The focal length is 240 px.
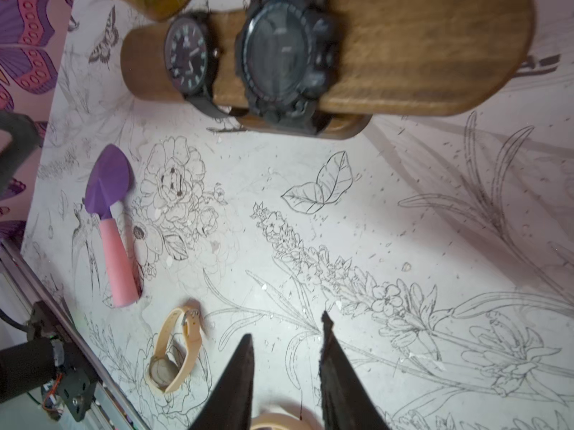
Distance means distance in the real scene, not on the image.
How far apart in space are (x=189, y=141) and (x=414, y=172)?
23.2 cm

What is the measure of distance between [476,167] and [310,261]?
13.2 cm

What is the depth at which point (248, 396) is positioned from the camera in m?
0.083

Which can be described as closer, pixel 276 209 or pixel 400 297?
pixel 400 297

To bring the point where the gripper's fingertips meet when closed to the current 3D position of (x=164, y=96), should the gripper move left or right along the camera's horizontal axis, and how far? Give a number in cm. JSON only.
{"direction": "left", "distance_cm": 9.1}

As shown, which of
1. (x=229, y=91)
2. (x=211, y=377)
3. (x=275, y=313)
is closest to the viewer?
(x=229, y=91)

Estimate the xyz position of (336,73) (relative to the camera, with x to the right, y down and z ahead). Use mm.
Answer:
(24, -63, 114)

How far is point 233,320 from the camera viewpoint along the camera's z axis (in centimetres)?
24.1

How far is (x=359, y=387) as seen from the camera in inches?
2.72

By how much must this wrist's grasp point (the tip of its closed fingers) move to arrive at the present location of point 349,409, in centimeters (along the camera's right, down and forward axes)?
(1.6, -0.3, -3.4)

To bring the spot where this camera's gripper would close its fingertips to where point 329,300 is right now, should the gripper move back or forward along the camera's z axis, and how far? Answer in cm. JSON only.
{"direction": "forward", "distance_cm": 10.2}

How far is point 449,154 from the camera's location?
0.164 meters

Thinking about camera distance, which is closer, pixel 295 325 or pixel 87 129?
pixel 295 325

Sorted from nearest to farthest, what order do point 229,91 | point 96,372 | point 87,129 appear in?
point 229,91 < point 96,372 < point 87,129

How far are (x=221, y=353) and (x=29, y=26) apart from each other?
0.641 meters

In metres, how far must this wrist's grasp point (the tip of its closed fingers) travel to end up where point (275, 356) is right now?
0.141

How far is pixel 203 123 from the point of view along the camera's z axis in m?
0.266

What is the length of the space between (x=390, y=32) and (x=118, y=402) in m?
0.453

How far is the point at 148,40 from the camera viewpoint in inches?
6.93

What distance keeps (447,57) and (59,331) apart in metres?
0.552

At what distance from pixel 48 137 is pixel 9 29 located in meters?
0.182

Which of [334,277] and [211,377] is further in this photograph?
[211,377]

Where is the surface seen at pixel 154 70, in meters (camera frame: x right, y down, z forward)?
(-0.098, -0.100, 0.177)

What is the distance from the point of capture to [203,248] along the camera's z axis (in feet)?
0.854

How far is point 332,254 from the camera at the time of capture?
198 millimetres

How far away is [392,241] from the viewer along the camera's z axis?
17.8 cm

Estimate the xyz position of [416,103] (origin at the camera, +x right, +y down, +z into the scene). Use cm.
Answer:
(5.6, -4.5, 10.3)
